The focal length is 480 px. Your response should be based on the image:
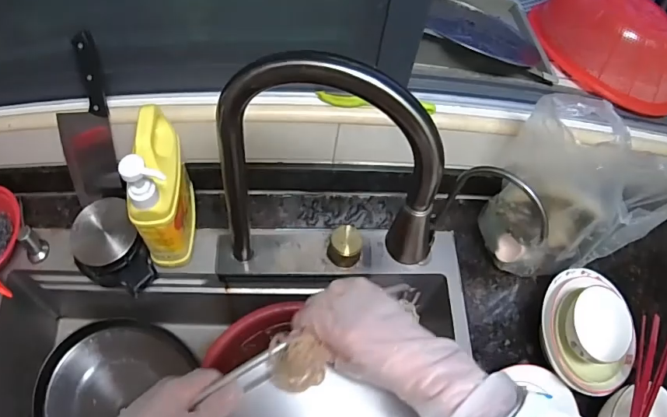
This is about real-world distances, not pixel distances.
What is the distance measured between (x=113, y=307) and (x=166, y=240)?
338 millimetres

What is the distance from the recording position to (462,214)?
2.501ft

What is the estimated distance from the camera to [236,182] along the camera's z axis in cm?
52.8

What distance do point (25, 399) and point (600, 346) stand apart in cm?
90.2

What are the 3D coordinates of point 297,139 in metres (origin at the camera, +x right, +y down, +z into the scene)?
(-0.050, -0.099, 0.672)

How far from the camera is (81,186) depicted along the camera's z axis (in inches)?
26.60

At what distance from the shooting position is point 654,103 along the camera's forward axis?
73.8 cm

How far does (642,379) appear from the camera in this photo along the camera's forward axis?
54.2 cm

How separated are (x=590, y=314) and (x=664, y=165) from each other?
22.5 cm

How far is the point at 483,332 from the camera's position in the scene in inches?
26.02

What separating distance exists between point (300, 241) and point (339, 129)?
0.574 ft

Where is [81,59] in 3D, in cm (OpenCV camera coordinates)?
(-31.9, -19.7, 52.9)

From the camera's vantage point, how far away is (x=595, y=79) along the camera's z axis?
0.74 meters

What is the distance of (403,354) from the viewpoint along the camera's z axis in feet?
1.25

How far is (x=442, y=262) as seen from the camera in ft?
2.33

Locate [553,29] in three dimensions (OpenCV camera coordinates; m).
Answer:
(0.413, -0.339, 0.783)

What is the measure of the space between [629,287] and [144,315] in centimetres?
88.0
